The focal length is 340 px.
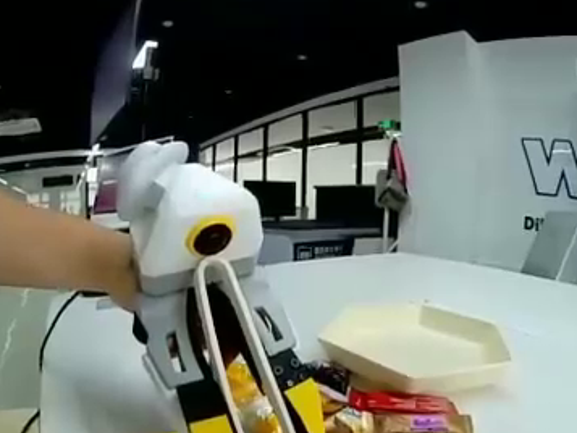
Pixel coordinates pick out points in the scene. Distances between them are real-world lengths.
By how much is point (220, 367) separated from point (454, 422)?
168 millimetres

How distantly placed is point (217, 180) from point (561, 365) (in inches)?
16.21

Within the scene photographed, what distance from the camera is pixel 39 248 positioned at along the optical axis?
21.9 cm

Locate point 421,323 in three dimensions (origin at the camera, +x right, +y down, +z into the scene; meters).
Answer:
(0.178, 0.138, 0.414)

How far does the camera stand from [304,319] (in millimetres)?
468

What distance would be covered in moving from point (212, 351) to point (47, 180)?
17.657ft

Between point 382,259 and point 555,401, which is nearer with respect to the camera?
point 555,401

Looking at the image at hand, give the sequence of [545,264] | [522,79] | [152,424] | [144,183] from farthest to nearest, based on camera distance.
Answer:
[522,79]
[545,264]
[152,424]
[144,183]

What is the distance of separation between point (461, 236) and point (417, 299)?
2.257 meters

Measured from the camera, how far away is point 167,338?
0.569ft

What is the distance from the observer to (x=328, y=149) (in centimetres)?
431.6

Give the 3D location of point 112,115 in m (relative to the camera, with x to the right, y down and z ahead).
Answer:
(-0.500, -0.316, 0.866)

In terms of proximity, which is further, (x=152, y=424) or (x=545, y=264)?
(x=545, y=264)

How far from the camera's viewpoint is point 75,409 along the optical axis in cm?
21.1

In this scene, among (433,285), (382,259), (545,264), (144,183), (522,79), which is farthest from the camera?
(522,79)

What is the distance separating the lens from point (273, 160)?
4.902 m

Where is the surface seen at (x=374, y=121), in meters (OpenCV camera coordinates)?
(0.985, -1.149, 3.852)

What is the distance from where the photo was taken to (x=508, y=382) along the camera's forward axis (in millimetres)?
257

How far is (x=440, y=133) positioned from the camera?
2.649 metres

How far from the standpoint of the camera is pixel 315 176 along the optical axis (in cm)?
444.5

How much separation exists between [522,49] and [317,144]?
281.9 cm

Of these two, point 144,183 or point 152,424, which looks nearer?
point 144,183

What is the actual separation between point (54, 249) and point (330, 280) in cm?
59.6
